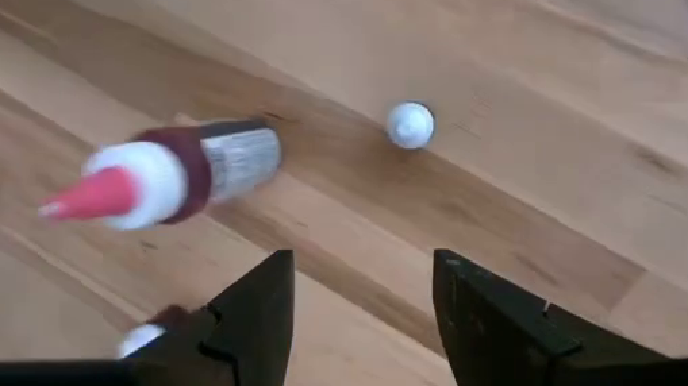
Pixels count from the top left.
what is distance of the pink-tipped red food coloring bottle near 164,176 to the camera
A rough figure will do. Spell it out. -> One hundred thirty-five millimetres
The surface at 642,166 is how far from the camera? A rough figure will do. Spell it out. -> One hundred eighty-seven millimetres
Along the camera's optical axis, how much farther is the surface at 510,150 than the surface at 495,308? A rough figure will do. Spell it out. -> One hundred twenty-three millimetres
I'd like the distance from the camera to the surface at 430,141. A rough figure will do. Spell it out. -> Two hundred five millimetres
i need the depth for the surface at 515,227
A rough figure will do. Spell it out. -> Two hundred four millimetres
